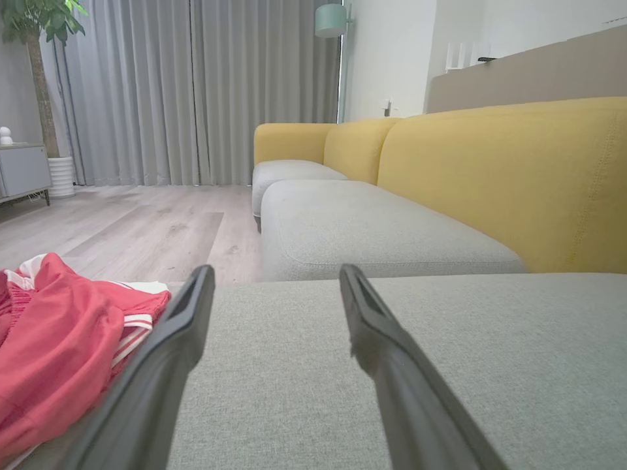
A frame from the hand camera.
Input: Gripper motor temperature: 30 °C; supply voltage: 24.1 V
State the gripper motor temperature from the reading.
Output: The gripper motor temperature is 30 °C.
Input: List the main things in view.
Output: Sofa, garment, curtains, plant, lamp, cabinet, gripper fingers
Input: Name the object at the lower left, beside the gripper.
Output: It is a red garment with white striped trim.
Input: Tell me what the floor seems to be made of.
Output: The floor seems to be made of wood or wood-look planks.
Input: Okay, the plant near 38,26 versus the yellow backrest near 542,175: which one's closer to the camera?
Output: The yellow backrest
